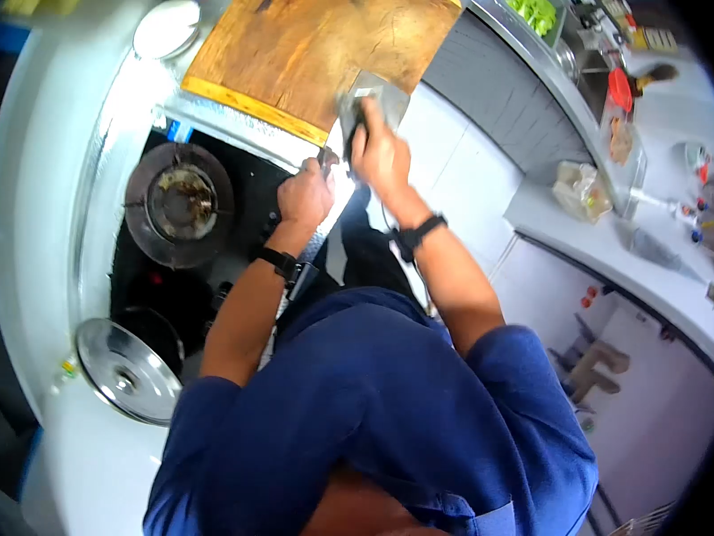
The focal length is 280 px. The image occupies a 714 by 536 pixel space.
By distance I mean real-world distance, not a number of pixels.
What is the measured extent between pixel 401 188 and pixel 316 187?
141mm

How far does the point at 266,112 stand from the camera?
40.8 cm

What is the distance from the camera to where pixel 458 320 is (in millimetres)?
376

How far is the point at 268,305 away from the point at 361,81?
16.54 inches

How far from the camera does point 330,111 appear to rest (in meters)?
0.432

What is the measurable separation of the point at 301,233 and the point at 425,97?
4.137ft

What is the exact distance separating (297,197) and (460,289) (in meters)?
0.297

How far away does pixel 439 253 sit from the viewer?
388 millimetres

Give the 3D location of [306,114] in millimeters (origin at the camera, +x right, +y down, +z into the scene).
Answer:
(-85, -272, 427)

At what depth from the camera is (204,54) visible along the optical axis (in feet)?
1.107

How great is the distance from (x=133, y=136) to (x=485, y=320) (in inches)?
29.69

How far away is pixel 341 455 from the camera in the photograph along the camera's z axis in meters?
0.171

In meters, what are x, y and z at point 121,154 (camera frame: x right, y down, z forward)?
(-0.513, -0.253, 0.395)

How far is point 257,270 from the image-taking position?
0.385 meters

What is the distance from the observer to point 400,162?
1.317 feet

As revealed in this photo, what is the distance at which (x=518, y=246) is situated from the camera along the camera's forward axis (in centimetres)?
167.9

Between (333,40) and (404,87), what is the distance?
16.3 cm

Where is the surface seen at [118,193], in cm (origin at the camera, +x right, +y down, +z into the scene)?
(-52.9, -16.7, 42.2)
